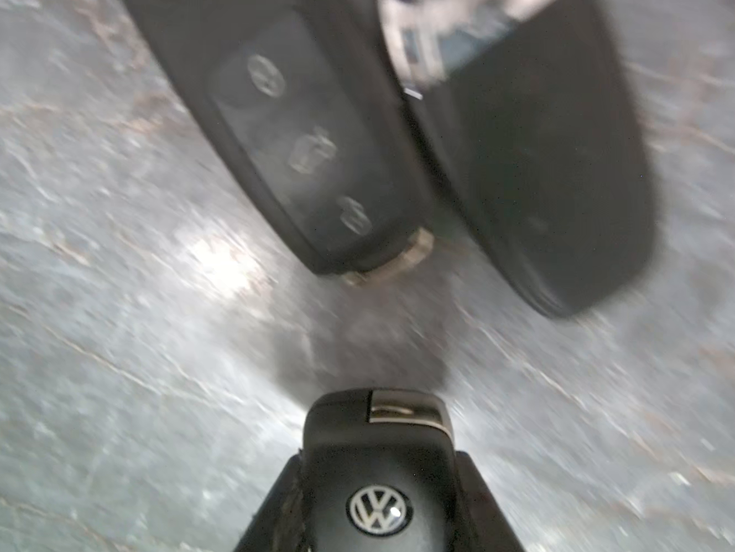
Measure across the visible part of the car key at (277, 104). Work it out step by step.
Real size ~ 3.3 cm
Edges: (211, 142), (375, 49)
Size in the image = sqrt((375 - 211)**2 + (142 - 49)**2) = 189 px
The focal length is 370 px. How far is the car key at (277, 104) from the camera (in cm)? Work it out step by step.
Depth = focal length * real size / size in the image = 370 * 3.3 / 189 = 6.5 cm
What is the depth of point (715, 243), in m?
0.10
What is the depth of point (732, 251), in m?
0.10
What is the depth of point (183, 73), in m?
0.06
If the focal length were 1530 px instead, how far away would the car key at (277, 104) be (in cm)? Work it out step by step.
Depth = focal length * real size / size in the image = 1530 * 3.3 / 189 = 26.7 cm
